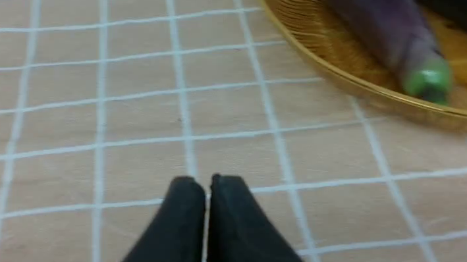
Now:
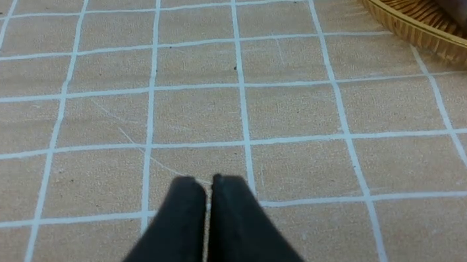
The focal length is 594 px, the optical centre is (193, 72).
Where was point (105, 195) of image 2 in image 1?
[55, 261]
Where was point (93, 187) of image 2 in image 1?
[43, 254]
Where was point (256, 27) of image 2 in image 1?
[200, 77]
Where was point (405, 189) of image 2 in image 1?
[346, 238]
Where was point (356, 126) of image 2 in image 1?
[299, 176]
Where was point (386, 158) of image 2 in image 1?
[328, 206]
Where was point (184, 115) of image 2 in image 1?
[133, 171]
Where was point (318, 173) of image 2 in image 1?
hidden
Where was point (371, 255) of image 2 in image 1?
out of view
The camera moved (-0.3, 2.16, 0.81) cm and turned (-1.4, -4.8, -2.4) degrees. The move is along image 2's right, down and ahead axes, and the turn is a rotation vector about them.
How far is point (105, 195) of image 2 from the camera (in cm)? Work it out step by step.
Match in image 1: (55, 261)
Lens distortion: small
Corrected for the turn = (55, 261) rotated by (1.4, 4.8, 2.4) degrees = (100, 237)
Disparity in y = 237 - 195 = 42 px
Pixels from centre = 237 - 72 = 165 px
Depth = (focal length * move down - pixels from centre * move ahead) / disparity = (594 * 2.16 - 165 * 0.81) / 42 = (1283.04 - 133.65) / 42 = 1149.39 / 42 = 27.4 cm
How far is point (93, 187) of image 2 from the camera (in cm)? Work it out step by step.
Match in image 1: (43, 254)
Lens distortion: small
Corrected for the turn = (43, 254) rotated by (1.4, 4.8, 2.4) degrees = (89, 230)
Disparity in y = 230 - 187 = 43 px
Pixels from centre = 230 - 72 = 158 px
Depth = (focal length * move down - pixels from centre * move ahead) / disparity = (594 * 2.16 - 158 * 0.81) / 43 = (1283.04 - 127.98) / 43 = 1155.06 / 43 = 26.9 cm
